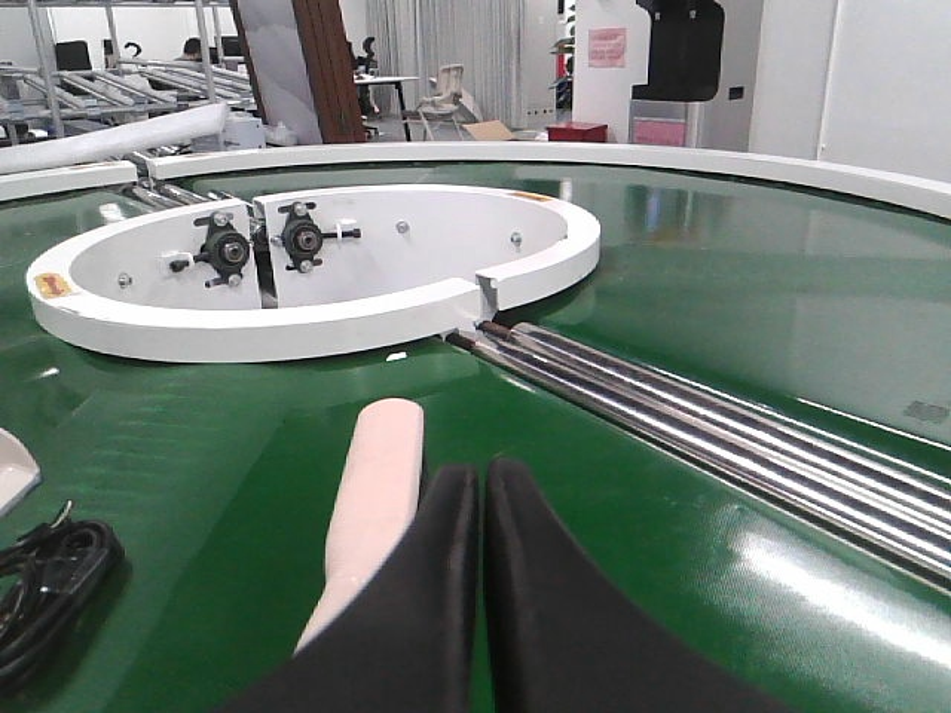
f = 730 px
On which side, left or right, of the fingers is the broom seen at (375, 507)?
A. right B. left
B.
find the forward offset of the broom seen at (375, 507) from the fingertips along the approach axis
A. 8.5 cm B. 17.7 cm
B.
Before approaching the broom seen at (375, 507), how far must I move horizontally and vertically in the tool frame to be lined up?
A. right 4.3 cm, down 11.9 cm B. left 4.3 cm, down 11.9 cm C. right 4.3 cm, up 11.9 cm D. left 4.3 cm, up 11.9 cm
B.
